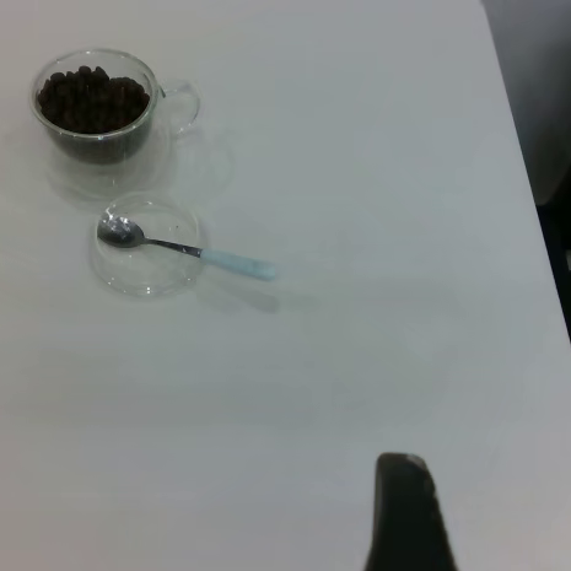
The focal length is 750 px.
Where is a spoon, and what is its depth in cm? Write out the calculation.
Pixel: (118, 232)
Opposite edges: (97, 225), (271, 279)
Size in the image = sqrt((271 - 97)**2 + (279 - 225)**2) = 182 px
True size ~ 13.5 cm
Depth = focal length * true size / size in the image = 750 * 13.5 / 182 = 55.6 cm
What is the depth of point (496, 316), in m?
0.539
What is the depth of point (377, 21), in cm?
69.0
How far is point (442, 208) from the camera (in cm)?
58.5
